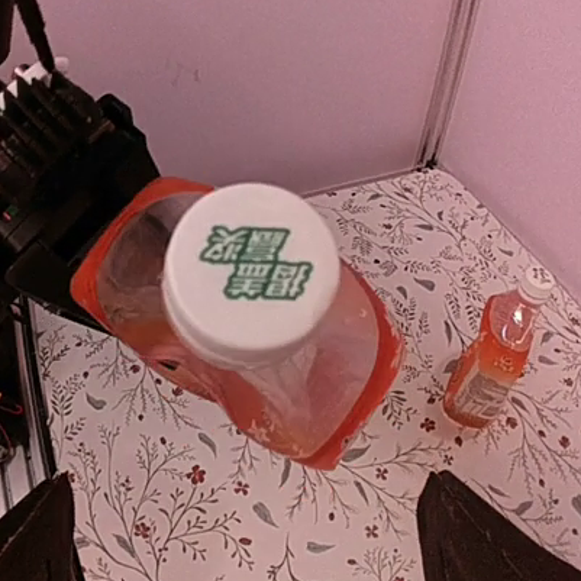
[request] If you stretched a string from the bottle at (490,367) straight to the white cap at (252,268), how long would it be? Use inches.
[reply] I get 15.7in.
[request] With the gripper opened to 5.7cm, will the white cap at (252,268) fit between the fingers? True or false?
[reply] true
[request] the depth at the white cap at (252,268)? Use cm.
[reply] Close to 7.6cm.
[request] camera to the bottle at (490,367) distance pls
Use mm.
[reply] The camera is 392mm from the bottle at (490,367).
